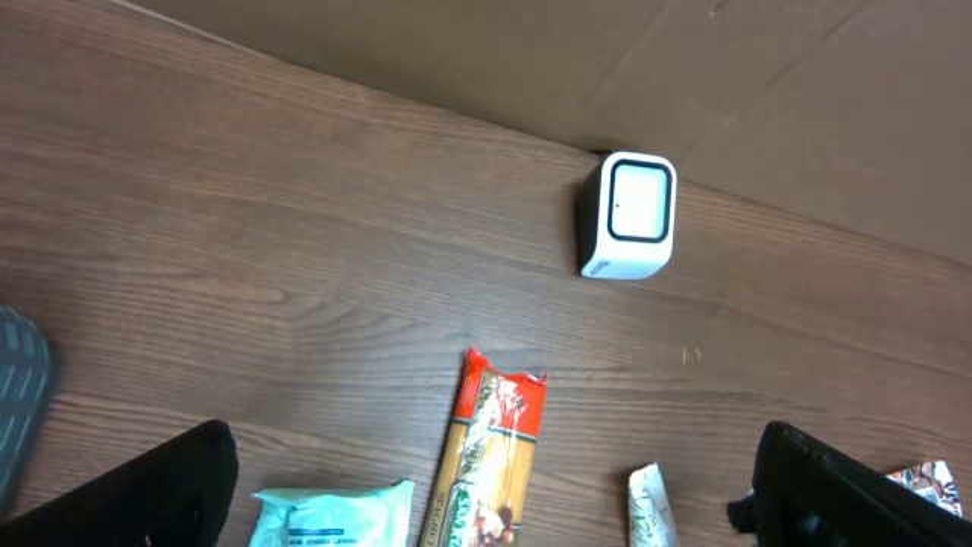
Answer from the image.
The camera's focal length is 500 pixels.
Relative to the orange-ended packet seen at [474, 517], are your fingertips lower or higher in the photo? higher
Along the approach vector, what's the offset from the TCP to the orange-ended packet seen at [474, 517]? roughly 22cm
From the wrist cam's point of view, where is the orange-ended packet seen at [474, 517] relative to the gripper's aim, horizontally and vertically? 1cm left, 31cm down
